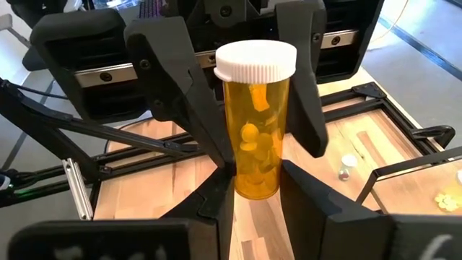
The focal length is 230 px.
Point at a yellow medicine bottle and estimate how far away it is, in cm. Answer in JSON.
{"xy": [255, 61], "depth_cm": 7.7}
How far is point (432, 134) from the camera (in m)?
0.473
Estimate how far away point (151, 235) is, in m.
0.035
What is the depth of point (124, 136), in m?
0.489
